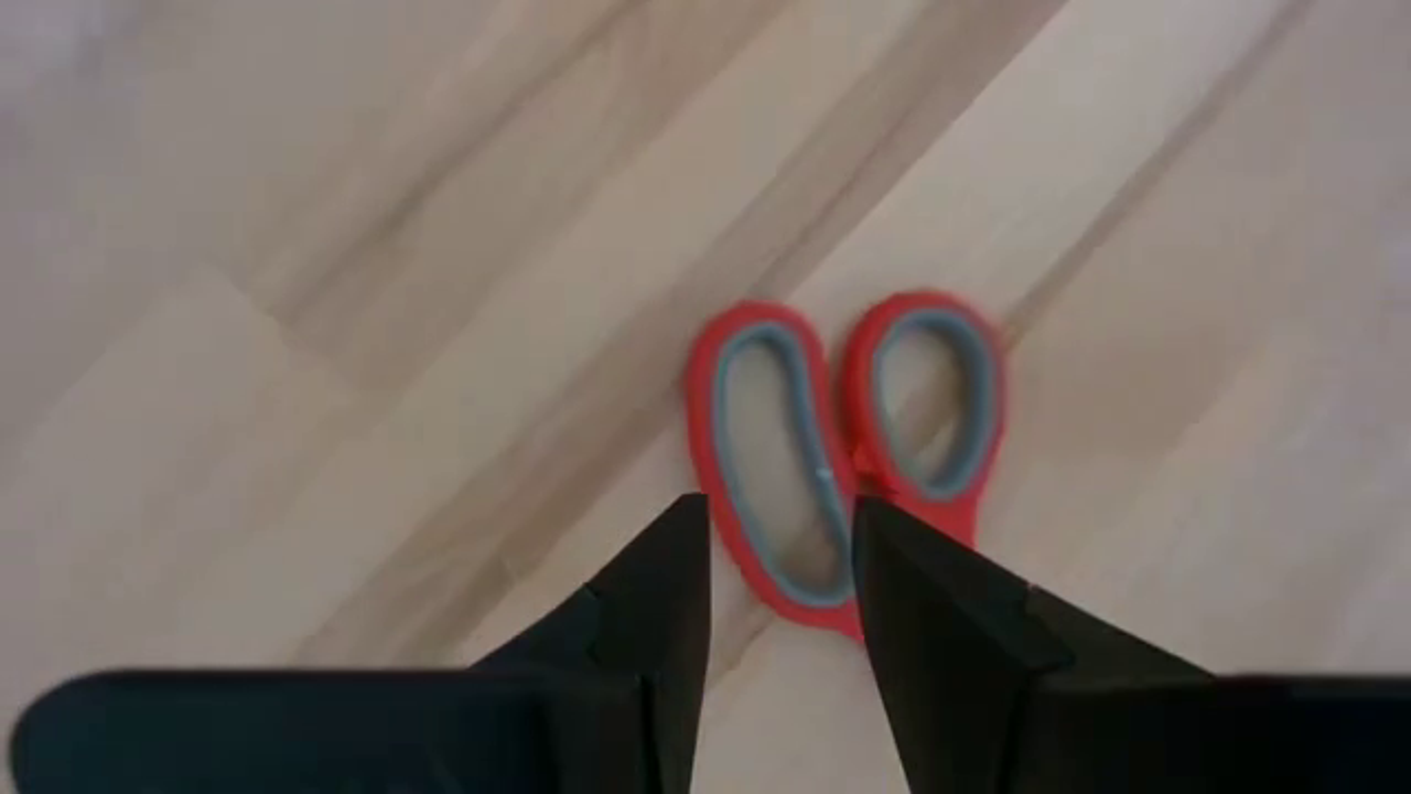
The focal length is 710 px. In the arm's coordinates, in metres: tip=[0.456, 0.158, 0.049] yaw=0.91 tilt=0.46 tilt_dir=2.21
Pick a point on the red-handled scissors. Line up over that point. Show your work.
Red-handled scissors: pixel (838, 442)
Where the gripper would land: (730, 502)
Offset right in the image ≈ 0.024 m
Offset up in the image ≈ 0.013 m
Image right, in the arm's axes = (cos(yaw), sin(yaw)) = (cos(0.91), sin(0.91)) = (0.614, 0.790)
Image up, in the arm's axes = (-sin(yaw), cos(yaw)) = (-0.790, 0.614)
Move = offset right × image right + offset up × image up = 0.024 × (0.614, 0.790) + 0.013 × (-0.790, 0.614) = (0.004, 0.027) m
Goal = tip + move = (0.456, 0.158) + (0.004, 0.027) = (0.460, 0.185) m
Distance to move = √(0.004² + 0.027²) = 0.027 m
Lined up before the move (within 0.02 m)? 0.027 ≥ 0.02, so no
